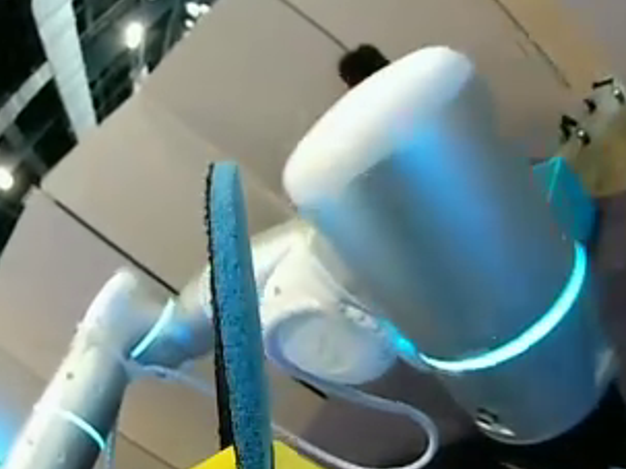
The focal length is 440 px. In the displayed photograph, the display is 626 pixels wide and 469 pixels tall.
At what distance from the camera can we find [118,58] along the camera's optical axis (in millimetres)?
5331

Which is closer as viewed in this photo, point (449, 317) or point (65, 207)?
point (449, 317)

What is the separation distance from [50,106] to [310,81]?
4815mm

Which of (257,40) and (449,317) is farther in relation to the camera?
(257,40)

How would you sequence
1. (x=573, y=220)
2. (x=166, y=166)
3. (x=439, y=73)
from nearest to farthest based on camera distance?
(x=439, y=73) < (x=573, y=220) < (x=166, y=166)

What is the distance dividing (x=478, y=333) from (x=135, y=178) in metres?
1.771

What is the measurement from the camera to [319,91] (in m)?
2.033

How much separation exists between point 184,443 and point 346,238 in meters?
2.013

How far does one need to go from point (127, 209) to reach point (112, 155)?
0.254 meters

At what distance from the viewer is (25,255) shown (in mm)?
1525

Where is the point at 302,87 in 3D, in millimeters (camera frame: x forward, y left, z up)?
(2017, 37, 707)

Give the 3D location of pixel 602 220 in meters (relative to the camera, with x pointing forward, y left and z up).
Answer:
(0.670, -0.531, 0.042)

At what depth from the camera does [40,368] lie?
5.355ft

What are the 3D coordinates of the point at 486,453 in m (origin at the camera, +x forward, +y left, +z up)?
(0.560, -0.272, -0.318)

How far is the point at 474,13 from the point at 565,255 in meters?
2.339

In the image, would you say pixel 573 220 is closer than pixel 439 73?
No

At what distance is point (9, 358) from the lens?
1.599 meters

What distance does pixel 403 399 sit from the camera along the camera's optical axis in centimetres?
81.5

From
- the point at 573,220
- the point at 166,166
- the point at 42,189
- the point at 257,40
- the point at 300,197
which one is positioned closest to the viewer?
the point at 300,197

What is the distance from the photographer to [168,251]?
1703 millimetres

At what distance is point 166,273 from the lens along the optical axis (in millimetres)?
1673

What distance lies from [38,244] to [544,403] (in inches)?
72.00

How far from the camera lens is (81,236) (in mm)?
1556
